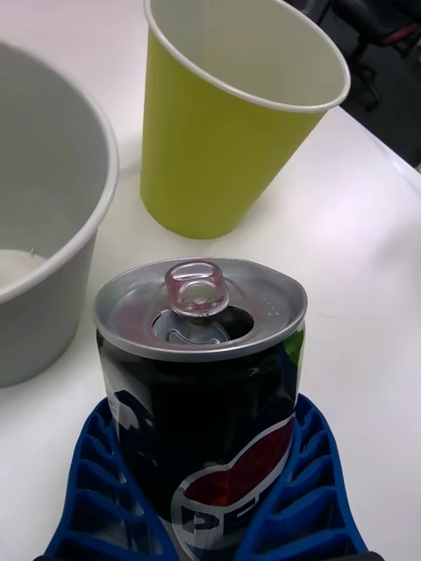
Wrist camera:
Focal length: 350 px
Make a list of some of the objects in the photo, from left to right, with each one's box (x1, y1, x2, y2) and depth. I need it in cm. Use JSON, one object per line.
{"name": "gray cup", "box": [0, 44, 118, 386], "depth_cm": 28.7}
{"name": "yellow-green paper cup", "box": [140, 0, 350, 238], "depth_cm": 44.6}
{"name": "black office chair", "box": [318, 0, 419, 111], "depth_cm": 195.7}

